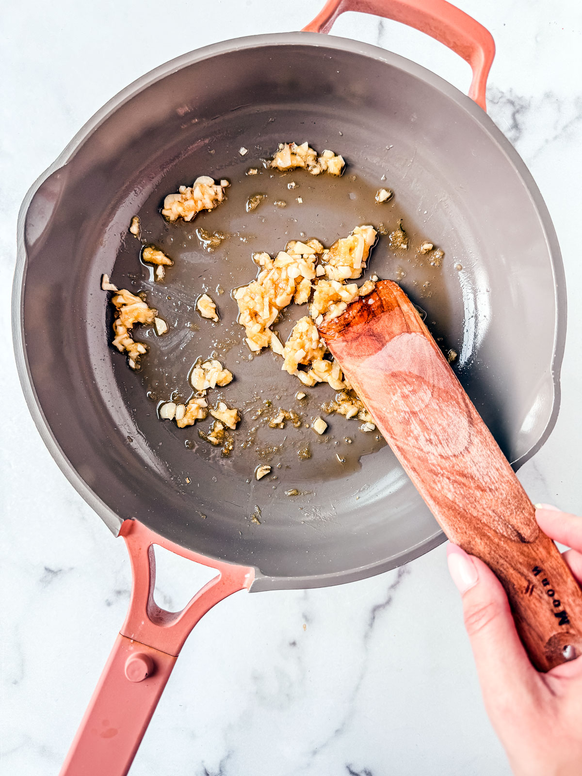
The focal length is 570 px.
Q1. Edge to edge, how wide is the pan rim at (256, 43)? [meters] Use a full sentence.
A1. The real width of the pan rim at (256, 43) is roughly 0.270 m.

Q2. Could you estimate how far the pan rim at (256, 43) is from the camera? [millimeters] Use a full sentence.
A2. In camera coordinates, the pan rim at (256, 43) has a depth of 283 mm.

